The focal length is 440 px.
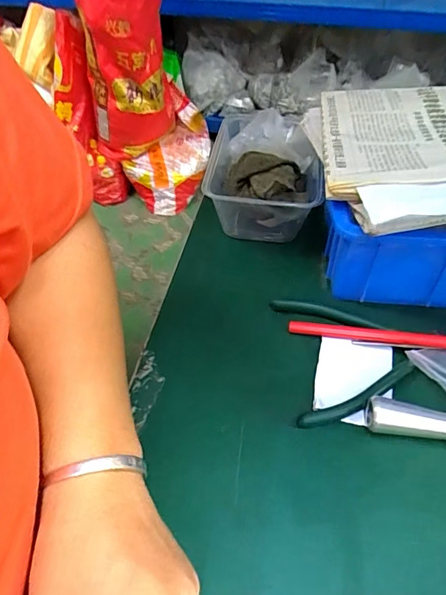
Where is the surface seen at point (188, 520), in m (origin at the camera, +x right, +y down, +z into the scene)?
(-0.021, 0.137, 0.271)

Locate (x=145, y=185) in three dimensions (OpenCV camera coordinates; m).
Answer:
(-0.319, -0.465, 1.822)

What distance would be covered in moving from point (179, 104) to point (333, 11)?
2.573 ft

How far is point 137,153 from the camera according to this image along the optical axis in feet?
6.213

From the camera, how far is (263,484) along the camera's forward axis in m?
0.287

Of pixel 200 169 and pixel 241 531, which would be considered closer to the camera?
pixel 241 531

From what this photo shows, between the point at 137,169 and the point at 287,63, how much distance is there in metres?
1.042

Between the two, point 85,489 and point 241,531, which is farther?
point 241,531

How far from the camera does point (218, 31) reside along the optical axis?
2.516 m

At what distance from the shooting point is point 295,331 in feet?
1.189

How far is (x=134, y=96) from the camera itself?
70.22 inches

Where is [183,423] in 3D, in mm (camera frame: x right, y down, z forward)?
(-28, 91, 316)

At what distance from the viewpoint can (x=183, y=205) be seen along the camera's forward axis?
1.806 metres

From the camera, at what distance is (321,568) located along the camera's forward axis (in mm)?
252

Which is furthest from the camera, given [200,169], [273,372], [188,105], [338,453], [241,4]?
[241,4]

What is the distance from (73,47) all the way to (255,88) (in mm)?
1028

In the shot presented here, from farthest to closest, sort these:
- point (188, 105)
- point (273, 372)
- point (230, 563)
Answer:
point (188, 105), point (273, 372), point (230, 563)

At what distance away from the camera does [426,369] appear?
0.318 m

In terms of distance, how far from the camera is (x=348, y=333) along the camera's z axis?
0.354 metres

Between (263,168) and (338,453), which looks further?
(263,168)

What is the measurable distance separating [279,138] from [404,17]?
157.6 centimetres

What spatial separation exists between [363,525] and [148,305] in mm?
1201

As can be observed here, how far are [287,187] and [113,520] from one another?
0.316 m
